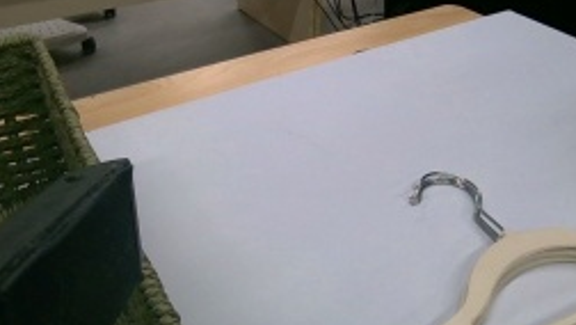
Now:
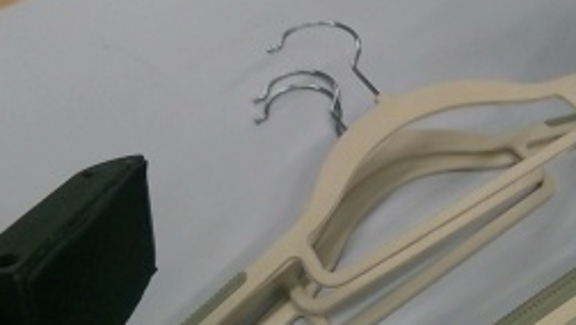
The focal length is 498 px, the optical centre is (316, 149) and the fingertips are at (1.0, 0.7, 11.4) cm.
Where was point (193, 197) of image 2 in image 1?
[368, 257]
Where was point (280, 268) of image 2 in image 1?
out of view
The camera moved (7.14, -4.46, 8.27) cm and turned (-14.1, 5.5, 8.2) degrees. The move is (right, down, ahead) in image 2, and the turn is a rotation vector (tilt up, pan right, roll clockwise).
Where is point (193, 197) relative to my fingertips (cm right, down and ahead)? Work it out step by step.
Match in image 1: (368, 257)
Lens distortion: small
Without the rotation = (368, 257) rotated by (14.1, -5.5, -8.2) degrees = (325, 128)
Shift in x = 325 - 193 = 132 px
Pixels from centre = 325 - 316 = 9 px
Depth = (focal length * move right - pixels from centre * move ahead) / shift = (498 * 7.14 - 9 * 8.27) / 132 = (3555.72 - 74.43) / 132 = 3481.29 / 132 = 26.4 cm
Right of the camera = (x - centre x) * depth / focal length = (193 - 316) * 26.4 / 498 = -6.5 cm
Down from the camera = (y - centre y) * depth / focal length = (197 - 149) * 26.4 / 498 = 2.5 cm
Offset = (right, down, depth) - fingertips = (-6.5, 2.5, 26.4) - (1.0, 0.7, 11.4) = (-7.5, 1.8, 15.0) cm
Is that point where the fingertips would close? no
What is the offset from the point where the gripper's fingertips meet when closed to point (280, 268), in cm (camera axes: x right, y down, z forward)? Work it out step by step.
Match in image 1: out of view, so can't triangulate
Depth by eye ≈ 23.9 cm
Right of the camera = (x - centre x) * depth / focal length = (280 - 316) * 23.9 / 498 = -1.7 cm
Down from the camera = (y - centre y) * depth / focal length = (268 - 149) * 23.9 / 498 = 5.7 cm
Offset = (right, down, depth) - fingertips = (-1.7, 5.7, 23.9) - (1.0, 0.7, 11.4) = (-2.7, 5.0, 12.5) cm
Is that point where the fingertips would close? no
